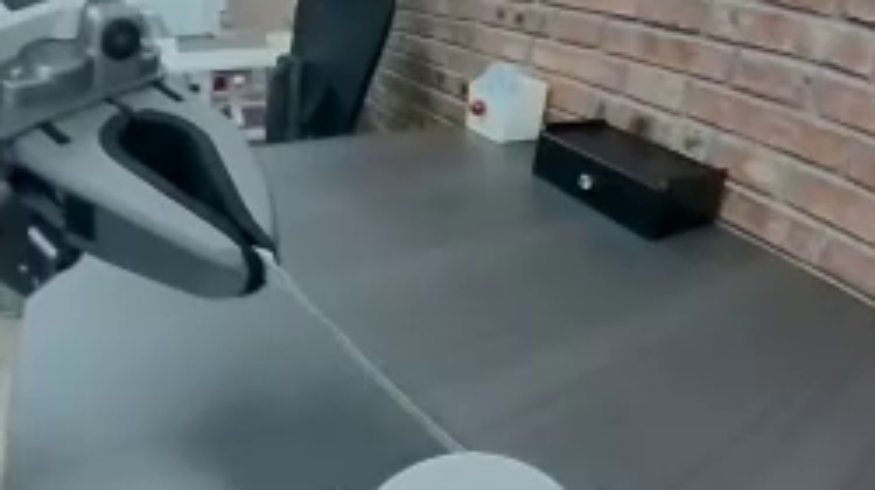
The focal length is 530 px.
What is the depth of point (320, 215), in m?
0.627
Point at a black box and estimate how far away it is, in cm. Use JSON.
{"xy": [621, 173], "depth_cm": 65.9}
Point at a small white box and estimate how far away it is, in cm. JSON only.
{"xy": [502, 99], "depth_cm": 92.7}
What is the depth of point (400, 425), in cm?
35.0
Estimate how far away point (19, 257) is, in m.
0.202
